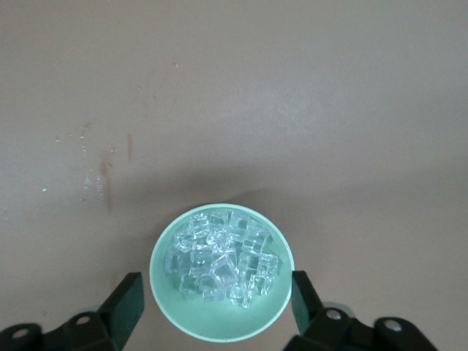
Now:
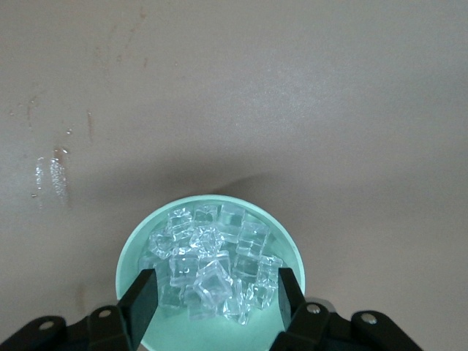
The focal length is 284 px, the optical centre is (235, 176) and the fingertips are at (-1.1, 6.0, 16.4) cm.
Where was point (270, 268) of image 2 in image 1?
[268, 262]
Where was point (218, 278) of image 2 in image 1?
[228, 267]
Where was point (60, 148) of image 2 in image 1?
[105, 163]
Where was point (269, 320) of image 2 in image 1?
[266, 305]
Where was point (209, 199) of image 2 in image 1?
[221, 207]
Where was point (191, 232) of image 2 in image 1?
[207, 232]
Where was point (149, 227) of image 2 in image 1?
[175, 227]
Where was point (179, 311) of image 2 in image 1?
[194, 295]
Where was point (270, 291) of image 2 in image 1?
[267, 281]
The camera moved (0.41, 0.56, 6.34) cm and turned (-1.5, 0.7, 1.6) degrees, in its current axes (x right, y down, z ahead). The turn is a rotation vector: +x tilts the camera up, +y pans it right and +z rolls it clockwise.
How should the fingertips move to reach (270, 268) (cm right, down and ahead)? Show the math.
Match in image 1: (268, 262)
Lens distortion: small
Without the rotation = (268, 262) rotated by (1.5, -0.7, -1.6) degrees = (267, 253)
Parallax in y = 253 − 268 = -15 px
Pixels from centre = 253 − 176 = 77 px
Depth = (focal length × move down − pixels from centre × move ahead) / parallax = (284 × 0.56 − 77 × 6.34) / (-15) = (159.04 − 488.18) / (-15) = -329.14 / (-15) = 21.9 cm
Right of the camera = (x − centre x) × depth / focal length = (270 − 235) × 21.9 / 284 = 2.7 cm
Down from the camera = (y − centre y) × depth / focal length = (268 − 176) × 21.9 / 284 = 7.1 cm
Offset = (right, down, depth) − fingertips = (2.7, 7.1, 21.9) − (-1.1, 6.0, 16.4) = (3.8, 1.1, 5.5) cm
Between the fingers? no
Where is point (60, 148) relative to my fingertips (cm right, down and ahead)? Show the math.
Match in image 1: (105, 163)
Lens distortion: small
Without the rotation = (105, 163) rotated by (1.5, -0.7, -1.6) degrees = (100, 159)
Parallax in x = 100 − 60 = 40 px
Pixels from centre = 100 − 235 = -135 px
Depth = (focal length × move right − pixels from centre × move ahead) / parallax = (284 × 0.41 − (-135) × 6.34) / 40 = (116.44 − (-855.9)) / 40 = 972.34 / 40 = 24.3 cm
Right of the camera ≈ -15.2 cm
Down from the camera ≈ -2.5 cm
Offset = (right, down, depth) − fingertips = (-15.2, -2.5, 24.3) − (-1.1, 6.0, 16.4) = (-14.1, -8.5, 7.9) cm
Between the fingers? no
